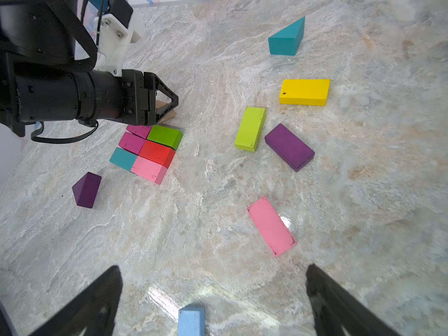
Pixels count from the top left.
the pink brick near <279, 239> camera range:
21.0 cm
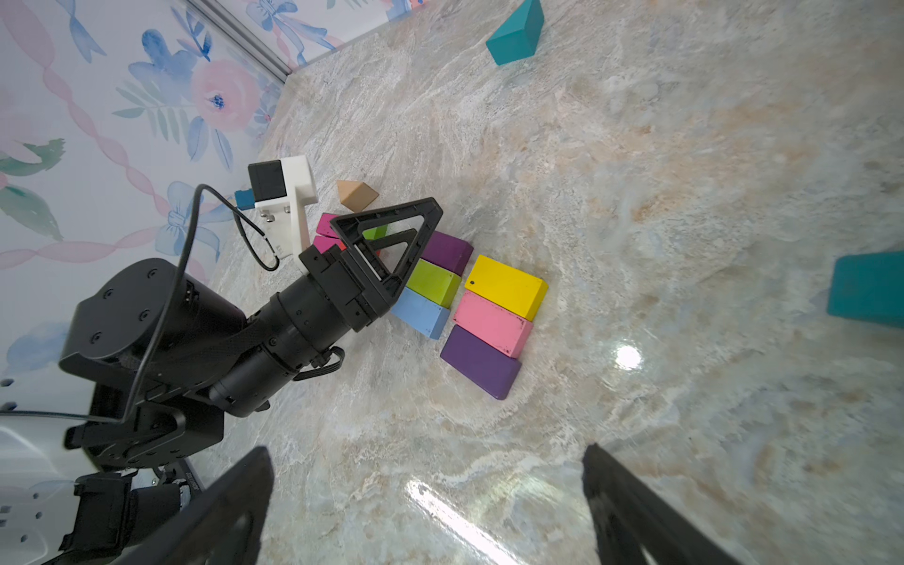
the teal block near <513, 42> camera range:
31.0 cm
